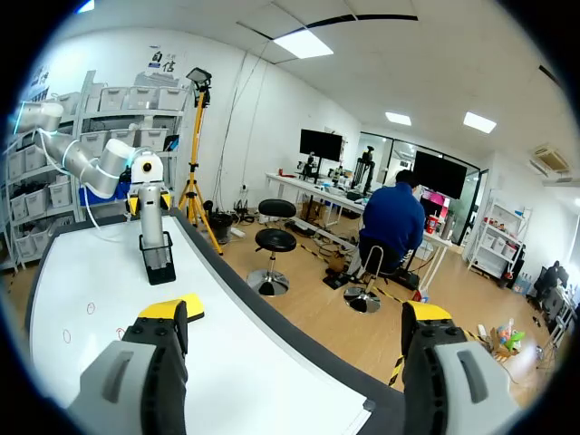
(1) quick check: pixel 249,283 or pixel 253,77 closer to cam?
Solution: pixel 249,283
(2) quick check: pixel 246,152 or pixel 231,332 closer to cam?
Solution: pixel 231,332
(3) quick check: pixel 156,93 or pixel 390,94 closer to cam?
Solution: pixel 156,93
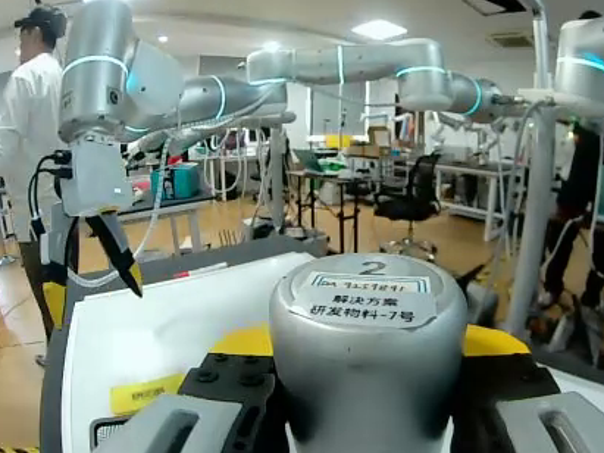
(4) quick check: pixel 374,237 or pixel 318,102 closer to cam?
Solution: pixel 374,237
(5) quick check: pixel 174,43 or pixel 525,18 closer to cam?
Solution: pixel 525,18
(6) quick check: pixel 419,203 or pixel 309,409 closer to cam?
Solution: pixel 309,409
